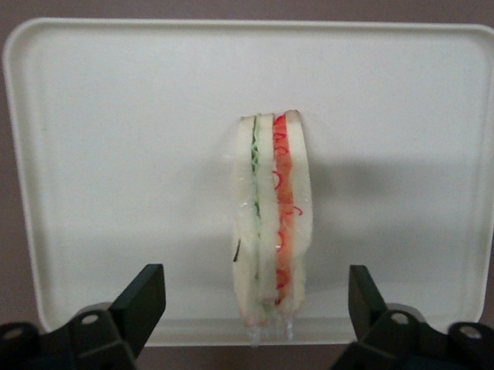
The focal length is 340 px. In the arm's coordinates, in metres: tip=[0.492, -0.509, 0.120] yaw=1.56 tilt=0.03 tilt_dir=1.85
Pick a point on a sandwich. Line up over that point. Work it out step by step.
Sandwich: at (269, 216)
Where the gripper would land: (261, 244)
Error right in the picture ≈ 0.005 m
Error up in the picture ≈ 0.015 m
Picture right, in the arm's axes = (cos(yaw), sin(yaw)) = (cos(1.56), sin(1.56)) = (0.011, 1.000)
Picture up, in the arm's axes = (-sin(yaw), cos(yaw)) = (-1.000, 0.011)
Move = error right * picture right + error up * picture up = 0.005 * (0.011, 1.000) + 0.015 * (-1.000, 0.011) = (-0.015, 0.005) m
Target = tip + move = (0.492, -0.509) + (-0.015, 0.005) = (0.477, -0.504) m
Length of the move = sqrt((-0.015)^2 + 0.005^2) = 0.016 m
Lined up before the move (within 0.02 m)? 0.016 < 0.02, so yes
